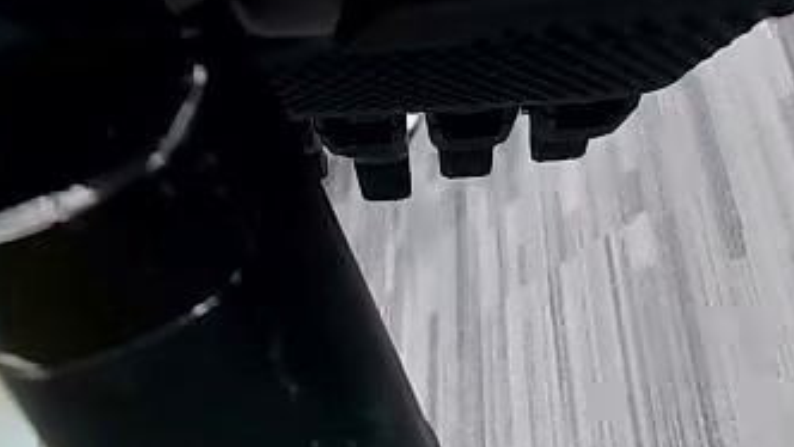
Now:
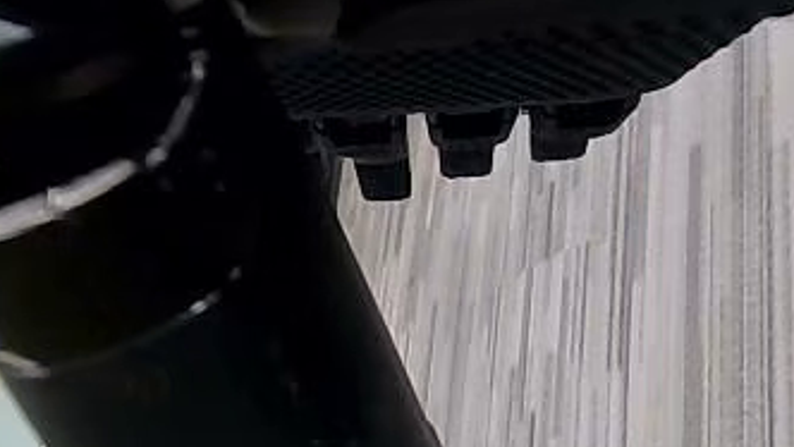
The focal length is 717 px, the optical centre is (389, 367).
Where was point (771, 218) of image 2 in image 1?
[484, 366]
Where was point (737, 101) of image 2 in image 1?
[463, 280]
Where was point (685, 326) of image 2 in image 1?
out of view
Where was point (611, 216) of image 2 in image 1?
hidden
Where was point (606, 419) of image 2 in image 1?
out of view
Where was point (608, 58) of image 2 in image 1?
on the gripper
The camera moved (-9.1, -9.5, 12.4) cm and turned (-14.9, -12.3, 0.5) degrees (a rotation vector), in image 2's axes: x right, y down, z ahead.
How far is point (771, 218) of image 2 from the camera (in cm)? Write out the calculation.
In image 1: (484, 366)
Lens distortion: small
Corrected for the turn = (484, 366) rotated by (14.9, 12.3, -0.5) degrees = (655, 167)
Disparity in x = 655 - 771 = -116 px
Pixels from centre = 655 - 389 = 266 px
Depth = (focal length * move right - pixels from centre * move ahead) / disparity = (717 * (-9.1) - 266 * 12.4) / (-116) = (-6524.7 - 3298.4) / (-116) = -9823.1 / (-116) = 84.7 cm
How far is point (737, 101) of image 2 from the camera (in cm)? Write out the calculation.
In image 1: (463, 280)
Lens distortion: small
Corrected for the turn = (463, 280) rotated by (14.9, 12.3, -0.5) degrees = (635, 68)
Disparity in x = 635 - 737 = -102 px
Pixels from centre = 635 - 389 = 246 px
Depth = (focal length * move right - pixels from centre * move ahead) / disparity = (717 * (-9.1) - 246 * 12.4) / (-102) = (-6524.7 - 3050.4) / (-102) = -9575.1 / (-102) = 93.9 cm
